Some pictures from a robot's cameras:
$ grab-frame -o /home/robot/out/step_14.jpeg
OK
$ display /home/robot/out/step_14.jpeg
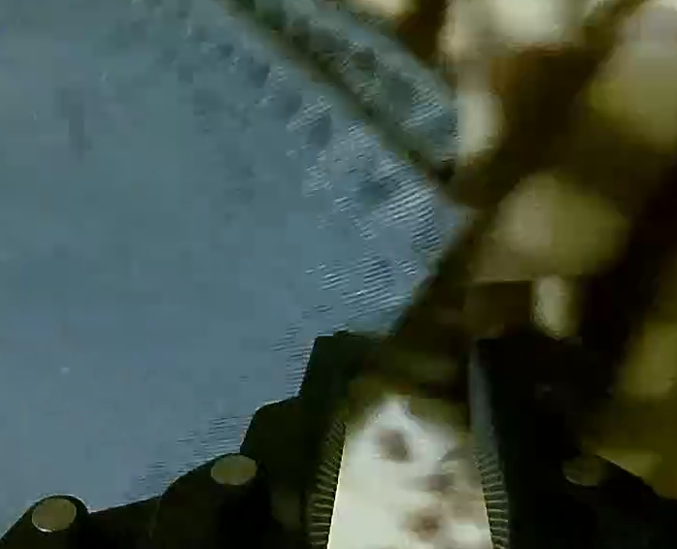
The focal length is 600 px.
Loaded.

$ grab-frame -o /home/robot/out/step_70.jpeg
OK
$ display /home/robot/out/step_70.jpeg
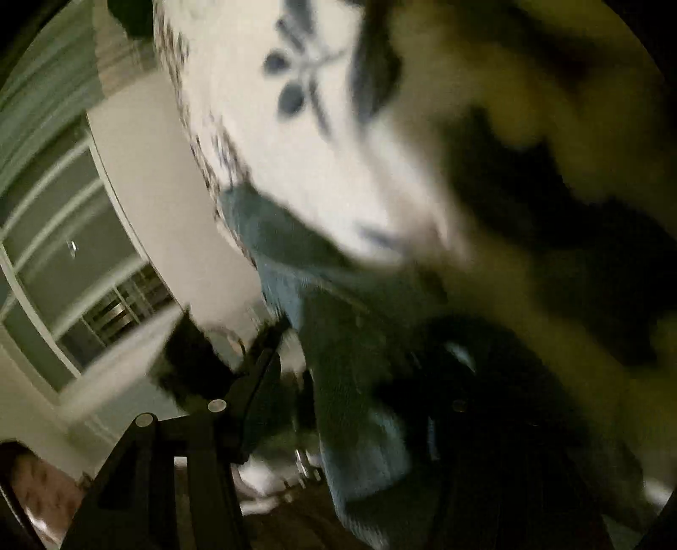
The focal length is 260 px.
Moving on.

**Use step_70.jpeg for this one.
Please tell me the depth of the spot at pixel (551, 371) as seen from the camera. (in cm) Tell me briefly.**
5.6 cm, roughly.

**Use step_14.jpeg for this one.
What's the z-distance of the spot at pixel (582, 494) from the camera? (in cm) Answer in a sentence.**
I'd say 6.9 cm.

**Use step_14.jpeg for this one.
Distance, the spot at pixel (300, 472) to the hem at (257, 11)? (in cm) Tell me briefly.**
Estimated: 9.3 cm.

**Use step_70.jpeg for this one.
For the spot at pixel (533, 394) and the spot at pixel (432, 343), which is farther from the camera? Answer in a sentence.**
I'd go with the spot at pixel (432, 343).

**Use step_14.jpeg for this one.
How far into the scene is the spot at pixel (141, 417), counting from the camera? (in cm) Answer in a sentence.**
The camera is 14.6 cm from the spot at pixel (141, 417).

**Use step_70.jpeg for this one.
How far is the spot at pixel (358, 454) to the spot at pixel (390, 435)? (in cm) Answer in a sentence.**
They're about 1.5 cm apart.

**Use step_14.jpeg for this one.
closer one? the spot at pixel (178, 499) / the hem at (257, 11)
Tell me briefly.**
Going with the spot at pixel (178, 499).

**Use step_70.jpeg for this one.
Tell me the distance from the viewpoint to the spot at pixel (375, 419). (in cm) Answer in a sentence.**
It's about 9.3 cm away.

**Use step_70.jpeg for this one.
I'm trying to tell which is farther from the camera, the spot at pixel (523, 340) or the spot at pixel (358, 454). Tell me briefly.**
The spot at pixel (358, 454).

